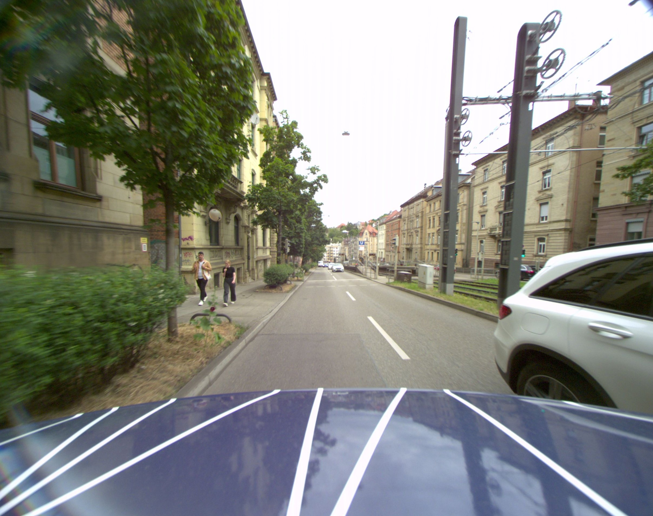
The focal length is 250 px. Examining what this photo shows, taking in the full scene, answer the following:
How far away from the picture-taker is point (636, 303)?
152 cm

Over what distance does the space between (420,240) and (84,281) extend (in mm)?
61021

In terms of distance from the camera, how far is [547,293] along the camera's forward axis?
82.0 inches

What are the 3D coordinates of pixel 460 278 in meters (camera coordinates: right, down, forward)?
(1.88, 0.30, 3.48)

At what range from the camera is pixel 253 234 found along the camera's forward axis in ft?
59.6

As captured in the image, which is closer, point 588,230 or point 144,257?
point 144,257

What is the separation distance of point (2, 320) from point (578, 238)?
34.8m

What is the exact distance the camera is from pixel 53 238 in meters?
4.61

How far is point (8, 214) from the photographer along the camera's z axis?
4021 mm

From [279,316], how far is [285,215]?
982 centimetres

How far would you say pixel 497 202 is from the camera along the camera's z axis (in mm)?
33641

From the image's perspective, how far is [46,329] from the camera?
1654mm

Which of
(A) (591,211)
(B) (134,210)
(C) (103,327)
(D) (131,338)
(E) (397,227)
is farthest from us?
(E) (397,227)

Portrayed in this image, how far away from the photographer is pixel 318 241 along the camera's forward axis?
3141cm

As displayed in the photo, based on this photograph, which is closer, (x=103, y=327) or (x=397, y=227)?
(x=103, y=327)

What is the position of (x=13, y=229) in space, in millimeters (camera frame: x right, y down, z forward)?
(-5287, -478, 4027)

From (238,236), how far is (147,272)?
29.6 feet

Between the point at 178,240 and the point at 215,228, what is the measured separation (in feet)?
9.56

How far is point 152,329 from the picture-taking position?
2413mm

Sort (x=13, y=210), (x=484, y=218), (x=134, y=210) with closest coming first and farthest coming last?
(x=13, y=210)
(x=134, y=210)
(x=484, y=218)

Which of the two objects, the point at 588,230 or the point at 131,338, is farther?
the point at 588,230

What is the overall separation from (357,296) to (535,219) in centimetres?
2706

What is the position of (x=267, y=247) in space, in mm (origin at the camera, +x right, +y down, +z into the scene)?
(-5749, -999, 23458)
